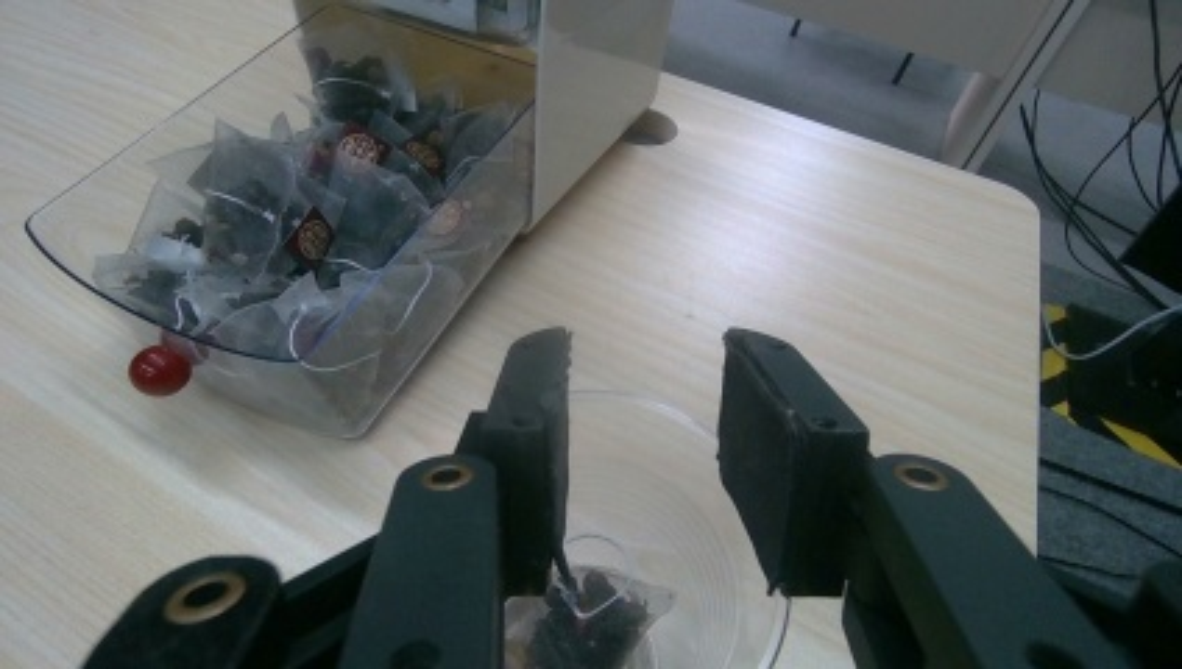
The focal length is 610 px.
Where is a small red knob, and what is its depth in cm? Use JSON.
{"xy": [157, 369], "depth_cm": 19.8}
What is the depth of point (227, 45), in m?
0.411
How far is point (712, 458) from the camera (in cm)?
23.6
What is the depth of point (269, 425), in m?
0.227
